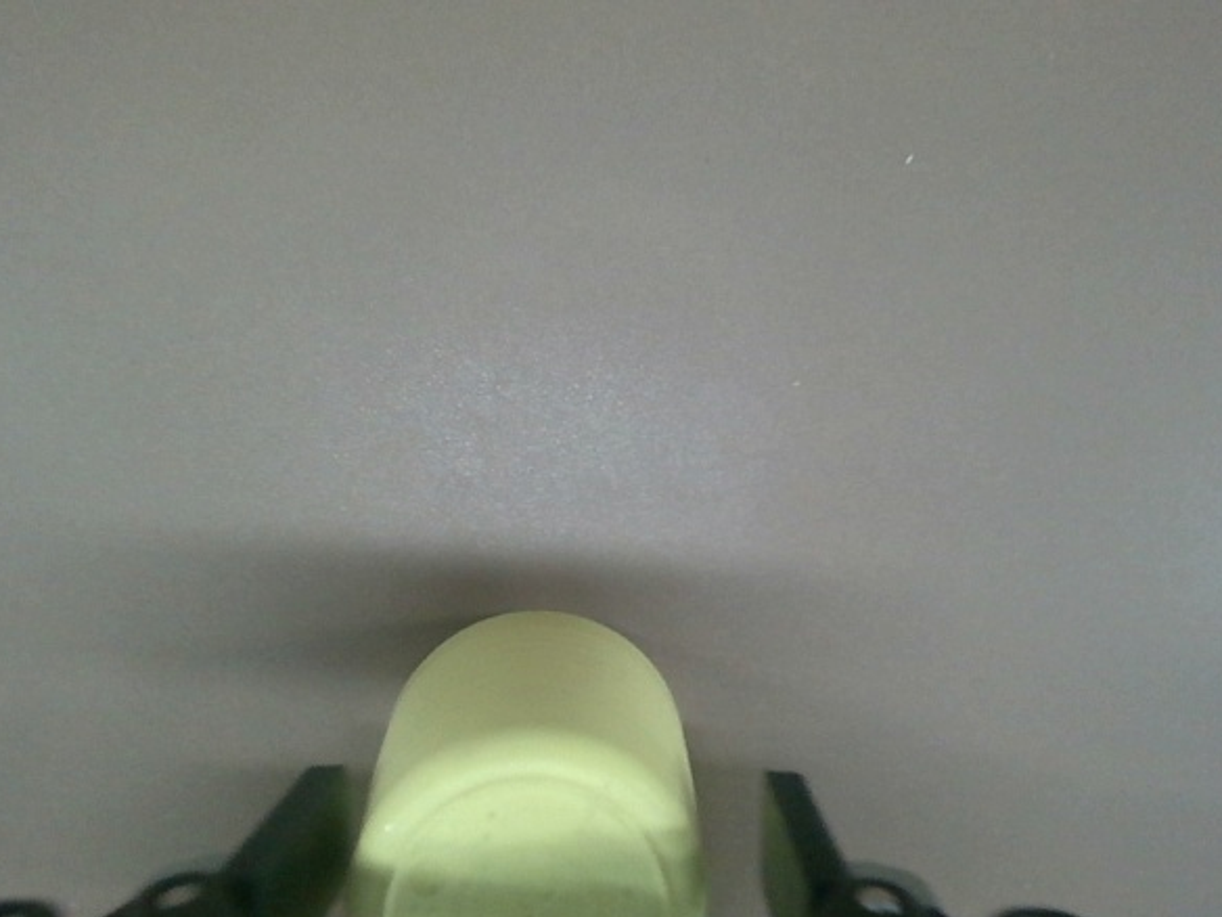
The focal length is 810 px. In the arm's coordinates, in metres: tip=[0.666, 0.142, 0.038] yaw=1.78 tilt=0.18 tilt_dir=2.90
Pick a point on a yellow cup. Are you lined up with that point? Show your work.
Yellow cup: pixel (530, 867)
Spot straight below the gripper: (563, 800)
Offset right in the image ≈ -0.005 m
Offset up in the image ≈ 0.003 m
Image right, in the arm's axes = (cos(yaw), sin(yaw)) = (cos(1.78), sin(1.78)) = (-0.208, 0.978)
Image up, in the arm's axes = (-sin(yaw), cos(yaw)) = (-0.978, -0.208)
Move = offset right × image right + offset up × image up = -0.005 × (-0.208, 0.978) + 0.003 × (-0.978, -0.208) = (-0.002, -0.006) m
Goal = tip + move = (0.666, 0.142) + (-0.002, -0.006) = (0.664, 0.136) m
Distance to move = √((-0.002)² + (-0.006)²) = 0.006 m
Lined up (within 0.02 m)? 0.006 < 0.02, so yes
